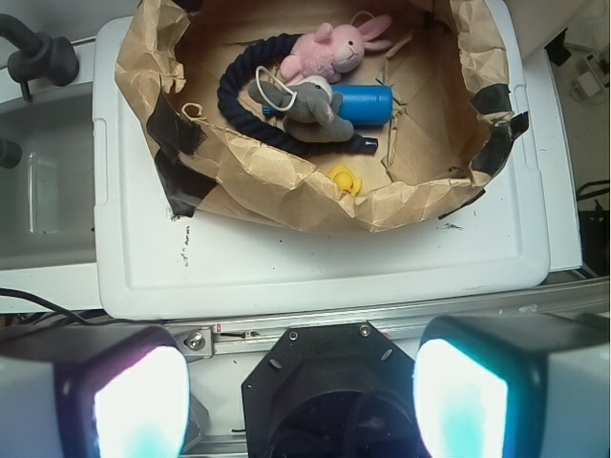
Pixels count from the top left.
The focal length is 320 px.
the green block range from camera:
Not in the image.
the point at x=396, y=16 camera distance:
277 millimeters.
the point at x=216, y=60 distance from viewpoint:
285 millimeters.
